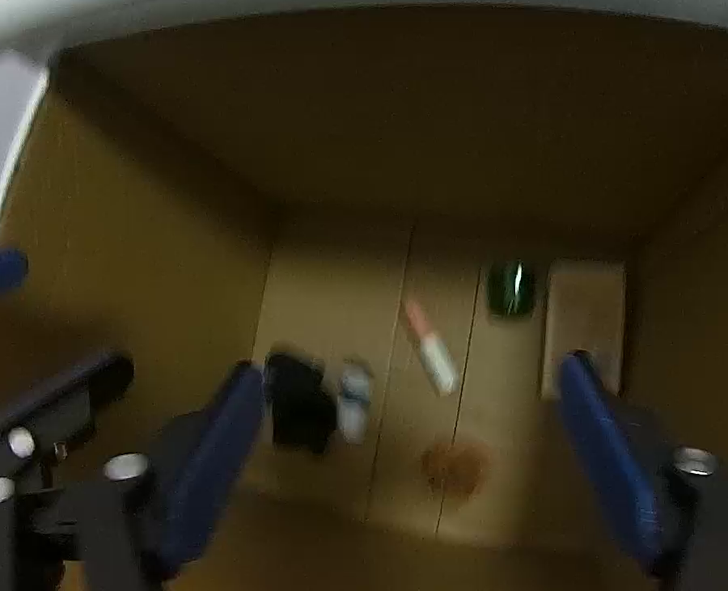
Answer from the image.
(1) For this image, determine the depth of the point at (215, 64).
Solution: Roughly 8.8in.
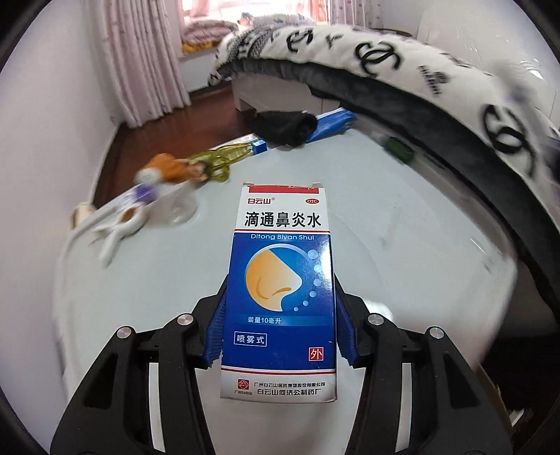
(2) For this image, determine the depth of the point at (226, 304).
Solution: Roughly 3.5in.
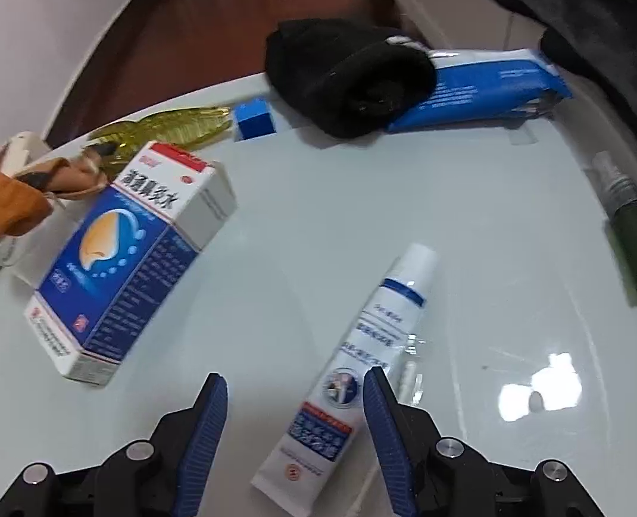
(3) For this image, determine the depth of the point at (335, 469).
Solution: Roughly 4.8in.
